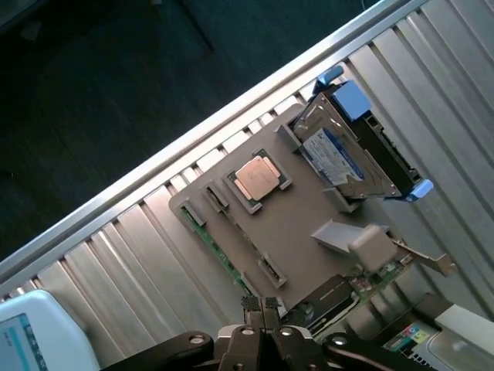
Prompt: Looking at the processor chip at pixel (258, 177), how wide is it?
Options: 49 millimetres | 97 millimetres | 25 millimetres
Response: 49 millimetres

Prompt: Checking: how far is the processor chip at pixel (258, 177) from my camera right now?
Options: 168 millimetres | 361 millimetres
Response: 361 millimetres

